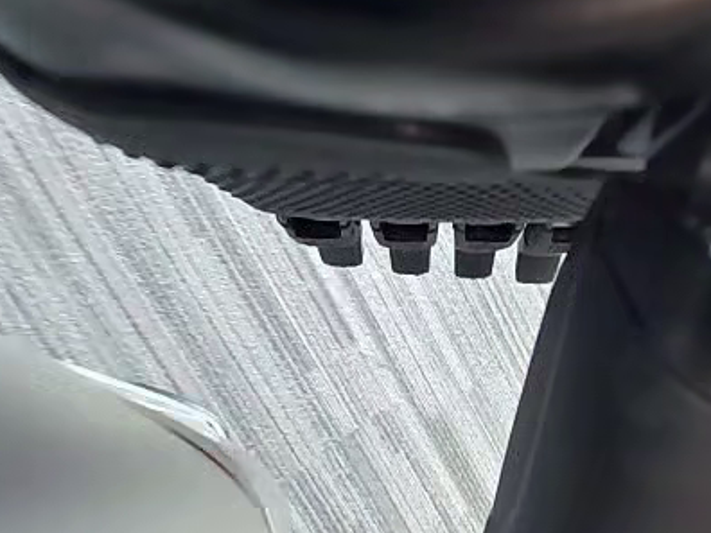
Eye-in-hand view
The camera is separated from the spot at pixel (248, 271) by 26.3 in.
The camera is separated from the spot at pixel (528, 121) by 2.1 in.
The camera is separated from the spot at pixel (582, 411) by 2.0 in.
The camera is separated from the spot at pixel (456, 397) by 28.9 in.
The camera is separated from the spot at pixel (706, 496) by 1.7 in.
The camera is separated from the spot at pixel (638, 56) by 1.8 in.
